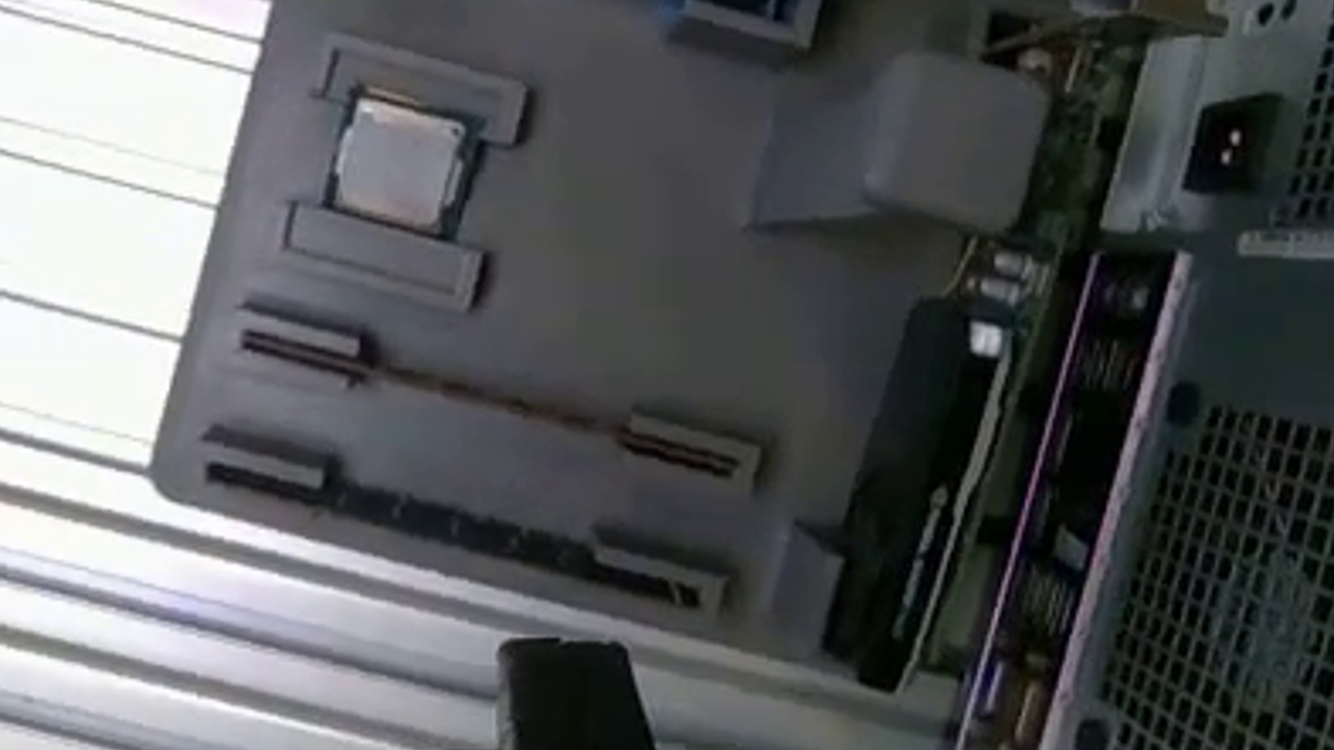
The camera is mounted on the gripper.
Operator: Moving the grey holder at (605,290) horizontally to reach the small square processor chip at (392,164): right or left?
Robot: left
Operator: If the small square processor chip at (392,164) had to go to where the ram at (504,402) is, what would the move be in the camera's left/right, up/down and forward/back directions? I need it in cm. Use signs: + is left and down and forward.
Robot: (-3.0, 6.5, 0.6)
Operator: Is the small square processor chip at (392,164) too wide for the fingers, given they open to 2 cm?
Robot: Yes
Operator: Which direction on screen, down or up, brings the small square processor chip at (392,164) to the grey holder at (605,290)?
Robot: down
